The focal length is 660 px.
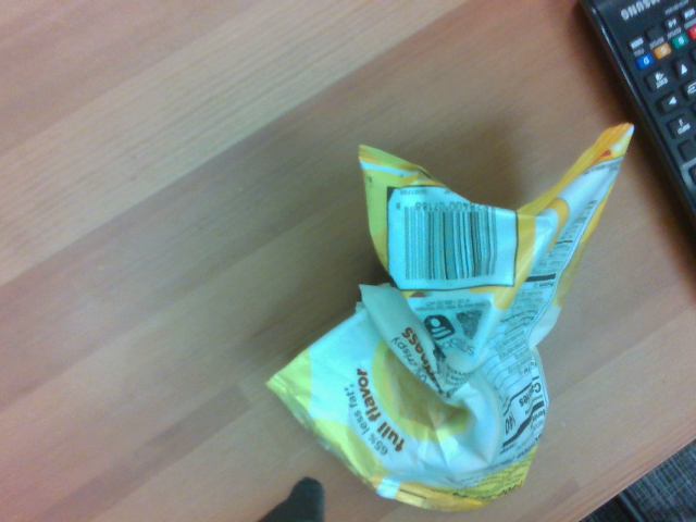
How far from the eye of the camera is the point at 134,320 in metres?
0.285

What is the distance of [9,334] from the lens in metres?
0.278

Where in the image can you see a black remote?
[651,75]

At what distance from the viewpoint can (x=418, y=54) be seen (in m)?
0.292

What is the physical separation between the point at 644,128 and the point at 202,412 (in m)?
0.235

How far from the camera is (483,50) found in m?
0.296

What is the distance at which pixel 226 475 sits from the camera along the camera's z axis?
297 millimetres

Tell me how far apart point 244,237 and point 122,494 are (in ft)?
0.407

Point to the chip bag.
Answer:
[468,359]

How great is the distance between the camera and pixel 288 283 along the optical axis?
29.4 centimetres

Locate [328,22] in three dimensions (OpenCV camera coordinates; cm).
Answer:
(-0.9, -10.0, 28.5)

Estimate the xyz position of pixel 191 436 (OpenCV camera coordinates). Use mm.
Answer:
(-70, 80, 293)

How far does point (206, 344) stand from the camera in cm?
29.1

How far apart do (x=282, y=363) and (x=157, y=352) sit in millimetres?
54

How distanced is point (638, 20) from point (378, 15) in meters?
0.110

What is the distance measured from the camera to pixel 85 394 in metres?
0.285
